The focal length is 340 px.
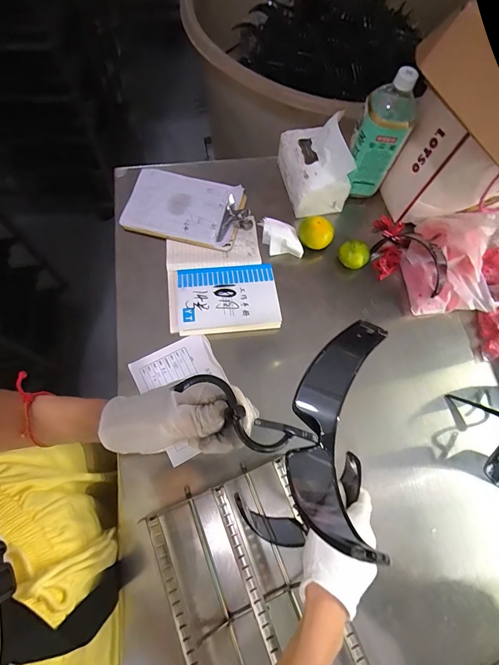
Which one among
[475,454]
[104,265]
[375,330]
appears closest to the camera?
[375,330]

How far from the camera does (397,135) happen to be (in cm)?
56.9

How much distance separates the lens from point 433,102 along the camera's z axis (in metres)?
0.52

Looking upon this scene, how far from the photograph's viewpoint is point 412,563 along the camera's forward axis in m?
0.49

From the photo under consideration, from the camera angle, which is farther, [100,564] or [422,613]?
[422,613]

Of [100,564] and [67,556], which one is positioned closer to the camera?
[67,556]

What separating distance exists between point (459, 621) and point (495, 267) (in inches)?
21.99

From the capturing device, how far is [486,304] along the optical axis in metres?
0.60

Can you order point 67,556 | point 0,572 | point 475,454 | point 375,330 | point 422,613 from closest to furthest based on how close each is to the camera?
point 375,330 → point 0,572 → point 67,556 → point 422,613 → point 475,454

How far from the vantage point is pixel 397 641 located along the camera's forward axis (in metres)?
0.46

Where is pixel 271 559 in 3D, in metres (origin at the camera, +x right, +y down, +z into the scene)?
(0.031, 0.312, 0.465)

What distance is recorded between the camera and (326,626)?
11.84 inches

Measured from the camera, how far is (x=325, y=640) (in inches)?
11.65

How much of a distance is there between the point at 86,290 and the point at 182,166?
719mm

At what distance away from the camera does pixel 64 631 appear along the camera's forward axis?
0.31 metres

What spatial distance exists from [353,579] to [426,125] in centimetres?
64.2

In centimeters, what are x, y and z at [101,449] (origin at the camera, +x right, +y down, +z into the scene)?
(-24.1, 18.9, 54.8)

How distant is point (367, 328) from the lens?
246 mm

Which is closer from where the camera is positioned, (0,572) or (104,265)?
(0,572)

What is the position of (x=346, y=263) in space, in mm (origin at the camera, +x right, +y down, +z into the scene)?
(179, -128, 624)

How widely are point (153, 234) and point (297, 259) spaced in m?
0.27

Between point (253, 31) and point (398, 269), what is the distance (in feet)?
3.60

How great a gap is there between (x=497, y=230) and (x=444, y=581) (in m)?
0.59
